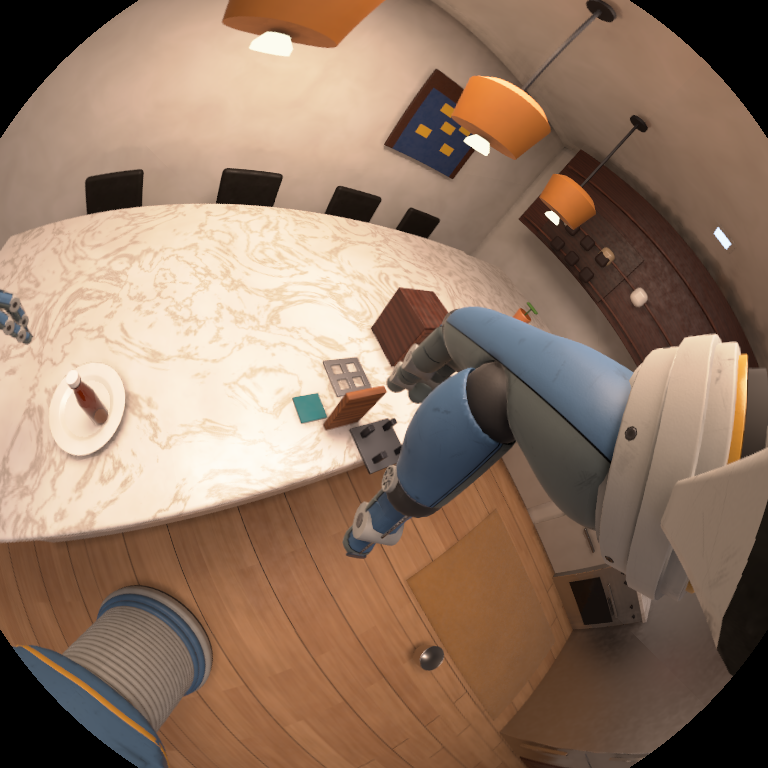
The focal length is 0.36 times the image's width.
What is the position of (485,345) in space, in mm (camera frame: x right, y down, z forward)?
(49, -19, 126)

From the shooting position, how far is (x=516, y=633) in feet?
4.60

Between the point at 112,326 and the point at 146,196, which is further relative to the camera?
the point at 146,196

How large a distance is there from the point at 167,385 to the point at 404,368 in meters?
0.66

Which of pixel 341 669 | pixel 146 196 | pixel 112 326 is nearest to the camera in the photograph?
pixel 112 326

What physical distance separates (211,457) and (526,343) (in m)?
0.67

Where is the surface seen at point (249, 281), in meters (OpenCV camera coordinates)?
(-0.494, -0.376, 0.877)

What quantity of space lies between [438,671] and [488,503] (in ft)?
4.64

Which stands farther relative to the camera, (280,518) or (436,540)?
(436,540)

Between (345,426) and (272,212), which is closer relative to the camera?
(345,426)

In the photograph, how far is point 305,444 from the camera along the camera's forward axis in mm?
683

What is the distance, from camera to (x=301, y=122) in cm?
119.1

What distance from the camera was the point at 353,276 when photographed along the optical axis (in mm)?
1192

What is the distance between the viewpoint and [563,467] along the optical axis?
7.0cm

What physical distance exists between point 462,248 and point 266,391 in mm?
3347

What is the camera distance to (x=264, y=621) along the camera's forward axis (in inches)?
36.46

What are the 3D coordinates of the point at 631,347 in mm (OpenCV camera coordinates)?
(2092, -308, 1641)

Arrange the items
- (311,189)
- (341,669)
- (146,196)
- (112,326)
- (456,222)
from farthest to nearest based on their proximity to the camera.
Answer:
(456,222)
(311,189)
(146,196)
(341,669)
(112,326)

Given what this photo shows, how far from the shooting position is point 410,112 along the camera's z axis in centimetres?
132.5

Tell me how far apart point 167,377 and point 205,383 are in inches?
4.48

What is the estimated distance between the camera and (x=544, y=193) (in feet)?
3.60

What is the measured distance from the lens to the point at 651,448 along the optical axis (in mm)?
43

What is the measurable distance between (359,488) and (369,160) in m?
2.44
